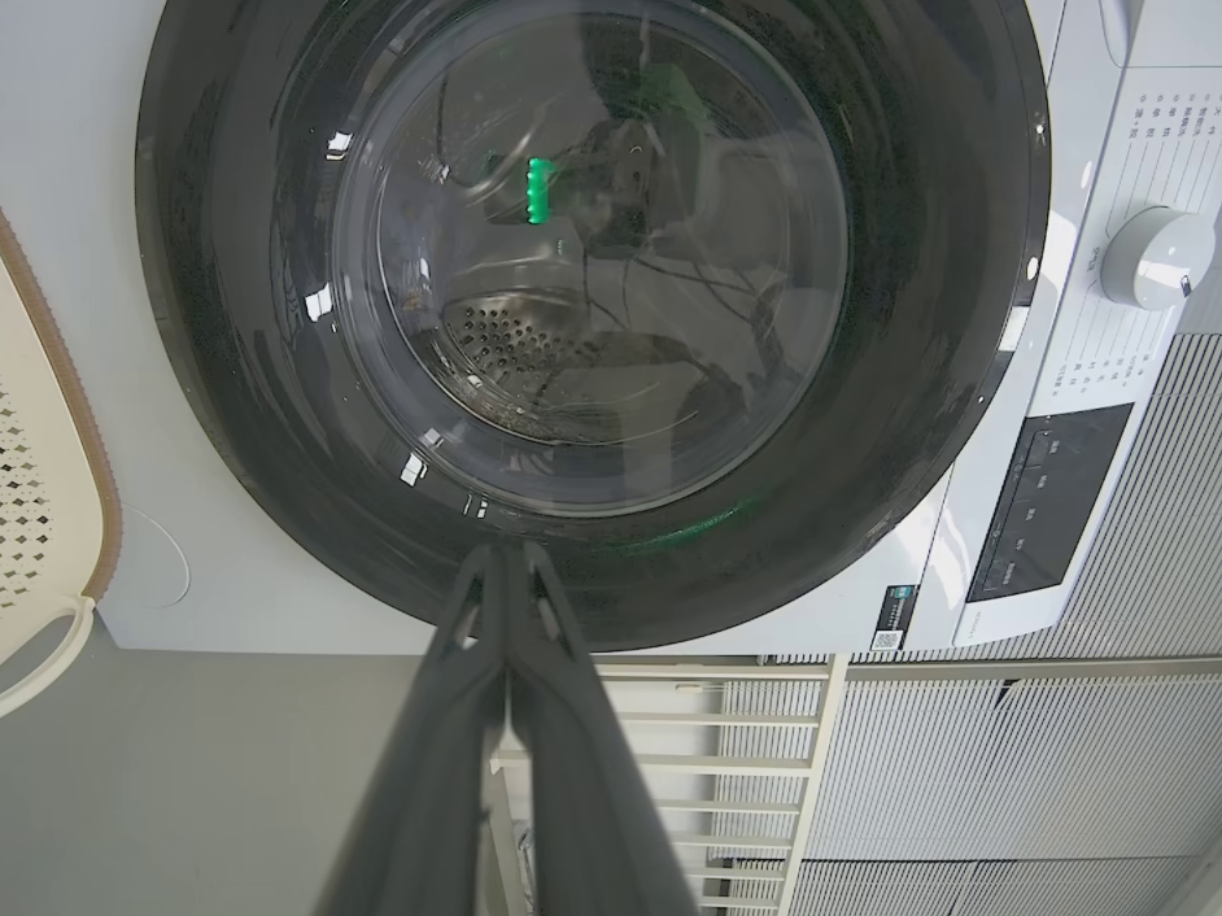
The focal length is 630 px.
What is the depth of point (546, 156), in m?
0.357
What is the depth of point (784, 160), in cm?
32.4
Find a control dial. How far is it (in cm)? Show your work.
Position in the image: (1162, 248)
Opposite edges: (1145, 307), (1171, 210)
Apparent span = √((1171 − 1145)² + (307 − 210)²) = 100 px
Actual span ≈ 5.0 cm
Distance = focal length × actual span ÷ apparent span = 630 × 5.0 ÷ 100 = 31.5 cm
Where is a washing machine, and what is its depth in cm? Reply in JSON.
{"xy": [649, 284], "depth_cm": 37.5}
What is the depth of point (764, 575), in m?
0.378
